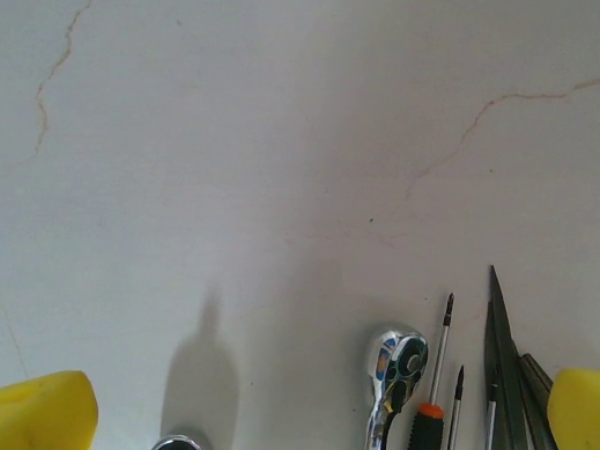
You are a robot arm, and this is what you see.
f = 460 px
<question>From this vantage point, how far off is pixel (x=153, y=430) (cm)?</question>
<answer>approximately 20.4cm</answer>
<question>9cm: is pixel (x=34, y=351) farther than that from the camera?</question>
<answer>yep</answer>
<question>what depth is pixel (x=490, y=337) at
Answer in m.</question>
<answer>approximately 0.205m</answer>
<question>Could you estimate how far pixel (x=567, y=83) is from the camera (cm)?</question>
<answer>approximately 22.1cm</answer>
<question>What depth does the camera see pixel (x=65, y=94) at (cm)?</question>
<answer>approximately 22.7cm</answer>
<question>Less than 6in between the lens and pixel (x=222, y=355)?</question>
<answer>nope</answer>
